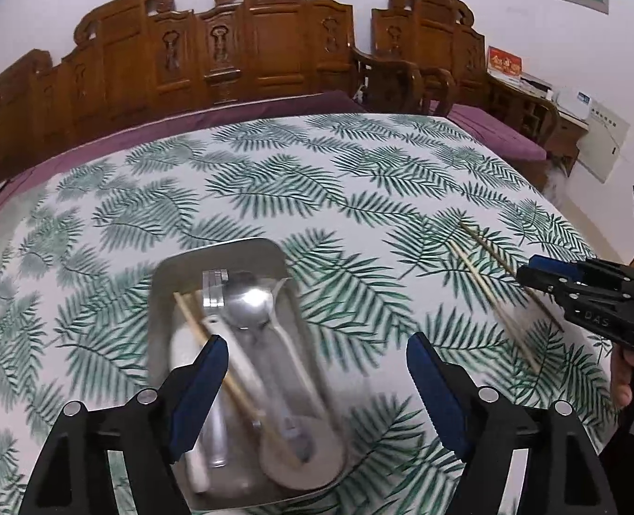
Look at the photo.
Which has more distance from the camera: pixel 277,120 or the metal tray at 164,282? pixel 277,120
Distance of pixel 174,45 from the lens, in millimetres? approximately 875 mm
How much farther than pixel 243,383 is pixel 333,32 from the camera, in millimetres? approximately 807 mm
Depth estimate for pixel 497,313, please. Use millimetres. approximately 266 mm
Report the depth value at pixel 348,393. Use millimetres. approximately 213 mm
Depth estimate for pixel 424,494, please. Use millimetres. approximately 150 mm
